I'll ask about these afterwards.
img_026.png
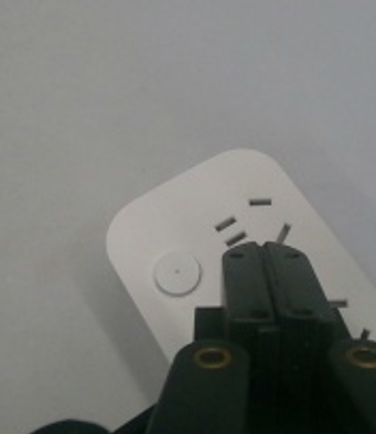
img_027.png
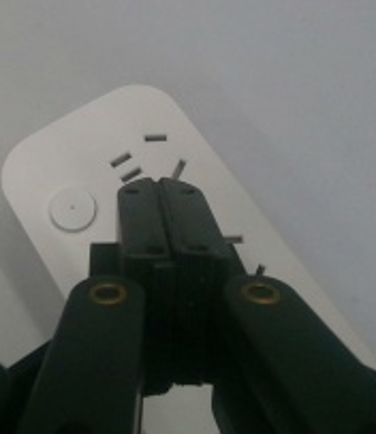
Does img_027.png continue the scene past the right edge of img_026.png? yes
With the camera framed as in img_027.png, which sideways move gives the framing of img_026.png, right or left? left
